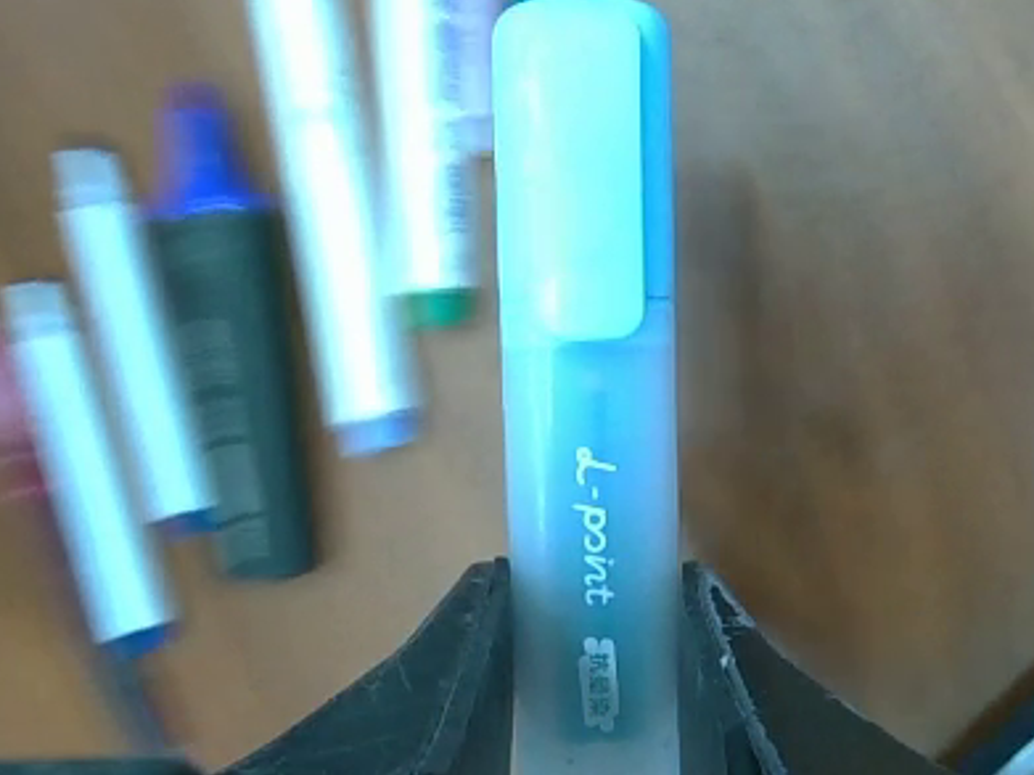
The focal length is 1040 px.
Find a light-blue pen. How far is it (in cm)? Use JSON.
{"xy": [583, 167], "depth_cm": 13.2}
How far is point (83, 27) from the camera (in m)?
0.22
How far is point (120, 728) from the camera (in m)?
0.24
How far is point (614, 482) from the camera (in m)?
0.14
